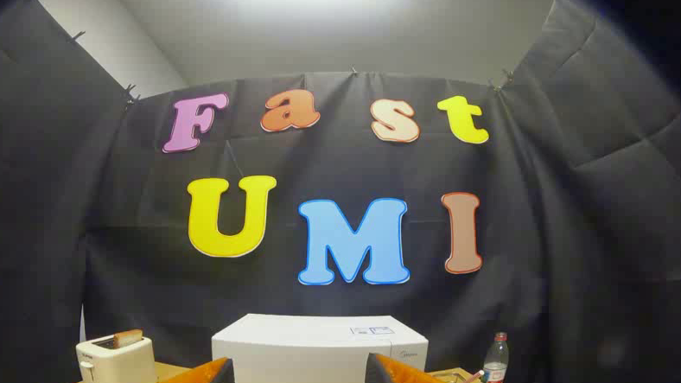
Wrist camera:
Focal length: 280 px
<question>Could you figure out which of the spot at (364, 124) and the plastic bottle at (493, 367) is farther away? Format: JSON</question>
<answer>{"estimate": "spot at (364, 124)"}</answer>
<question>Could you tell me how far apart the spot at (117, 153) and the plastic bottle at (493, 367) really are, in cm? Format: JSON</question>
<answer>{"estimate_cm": 146.3}</answer>
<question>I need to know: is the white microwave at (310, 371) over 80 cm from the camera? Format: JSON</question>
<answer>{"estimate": false}</answer>
